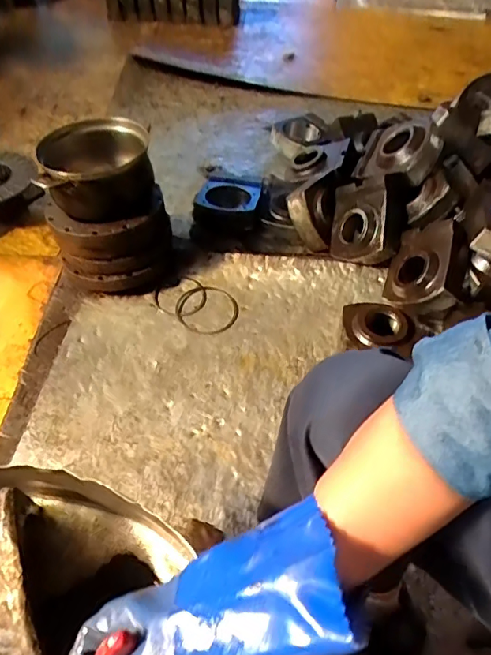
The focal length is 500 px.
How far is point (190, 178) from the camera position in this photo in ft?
4.372

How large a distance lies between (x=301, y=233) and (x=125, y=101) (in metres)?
0.984

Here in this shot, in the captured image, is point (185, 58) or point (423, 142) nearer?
point (423, 142)

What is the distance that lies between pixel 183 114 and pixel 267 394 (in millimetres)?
1101

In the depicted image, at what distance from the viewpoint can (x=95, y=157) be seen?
3.568 ft

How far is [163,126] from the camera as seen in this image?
1.603 m

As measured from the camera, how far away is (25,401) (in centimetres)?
91.9

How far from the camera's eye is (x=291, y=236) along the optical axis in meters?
1.100

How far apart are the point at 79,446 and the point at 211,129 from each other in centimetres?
105.8

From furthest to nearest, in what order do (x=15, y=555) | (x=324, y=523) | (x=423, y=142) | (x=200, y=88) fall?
(x=200, y=88) > (x=423, y=142) > (x=15, y=555) > (x=324, y=523)

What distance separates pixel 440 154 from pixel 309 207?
26.9 centimetres

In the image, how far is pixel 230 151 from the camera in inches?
55.59

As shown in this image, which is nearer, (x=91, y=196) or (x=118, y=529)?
(x=118, y=529)

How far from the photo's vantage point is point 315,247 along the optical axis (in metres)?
1.103

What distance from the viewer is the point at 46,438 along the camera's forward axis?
2.846ft

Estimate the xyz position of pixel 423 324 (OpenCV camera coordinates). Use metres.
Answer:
(0.342, -0.005, 0.962)

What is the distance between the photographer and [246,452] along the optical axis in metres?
0.863

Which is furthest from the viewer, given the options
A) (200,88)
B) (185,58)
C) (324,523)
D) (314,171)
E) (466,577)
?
(185,58)

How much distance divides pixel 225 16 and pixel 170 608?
2357mm

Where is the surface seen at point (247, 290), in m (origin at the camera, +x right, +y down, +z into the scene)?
(0.004, -0.079, 1.060)

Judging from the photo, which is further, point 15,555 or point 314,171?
point 314,171

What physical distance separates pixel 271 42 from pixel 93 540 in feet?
6.403

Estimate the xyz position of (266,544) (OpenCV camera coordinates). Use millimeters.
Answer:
(13, 137, 315)
